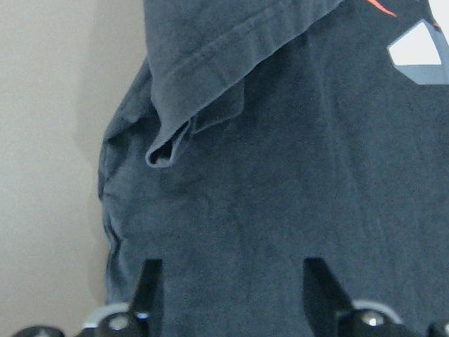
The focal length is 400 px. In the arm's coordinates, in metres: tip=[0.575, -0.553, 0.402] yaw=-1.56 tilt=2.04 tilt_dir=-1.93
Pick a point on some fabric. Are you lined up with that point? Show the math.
Fabric: pixel (295, 121)
Going straight down, the gripper lands at: (235, 274)
Offset right in the image ≈ 0.082 m
Offset up in the image ≈ -0.080 m, ignoring height (the point only appears above the landing spot because of the viewpoint)
Image right, in the arm's axes = (cos(yaw), sin(yaw)) = (cos(-1.56), sin(-1.56)) = (0.011, -1.000)
Image up, in the arm's axes = (-sin(yaw), cos(yaw)) = (1.000, 0.011)
Move = offset right × image right + offset up × image up = 0.082 × (0.011, -1.000) + (-0.080) × (1.000, 0.011) = (-0.079, -0.083) m
Target = tip + move = (0.575, -0.553) + (-0.079, -0.083) = (0.496, -0.636) m
Distance to move = √((-0.079)² + (-0.083)²) = 0.115 m
Lined up (within 0.02 m)? 0.115 ≥ 0.02, so no
